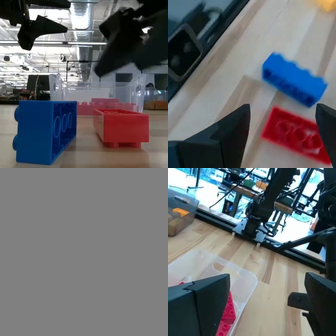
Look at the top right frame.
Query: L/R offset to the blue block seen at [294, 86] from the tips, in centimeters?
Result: Right: 1.4 centimeters.
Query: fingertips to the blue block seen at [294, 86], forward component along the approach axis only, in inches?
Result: 1.6 inches.
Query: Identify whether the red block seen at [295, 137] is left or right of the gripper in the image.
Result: Right.
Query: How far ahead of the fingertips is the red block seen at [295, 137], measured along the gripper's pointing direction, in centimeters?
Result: 1.4 centimeters.
